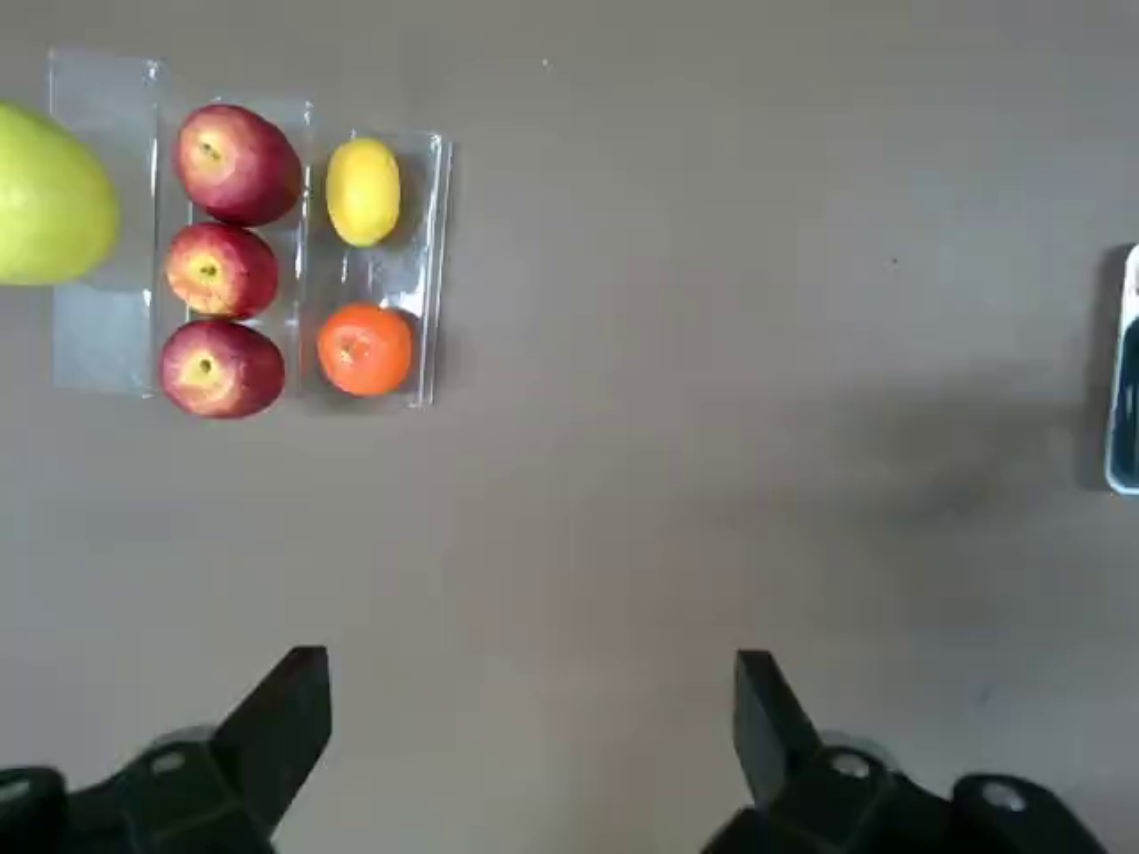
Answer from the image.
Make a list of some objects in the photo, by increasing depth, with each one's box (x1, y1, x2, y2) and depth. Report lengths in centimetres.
1. red apple: [174, 103, 303, 226], 46.3 cm
2. red apple: [164, 222, 278, 318], 48.9 cm
3. red apple: [160, 318, 285, 418], 49.4 cm
4. clear plastic tray: [48, 50, 452, 411], 50.1 cm
5. yellow lemon: [326, 137, 400, 247], 53.1 cm

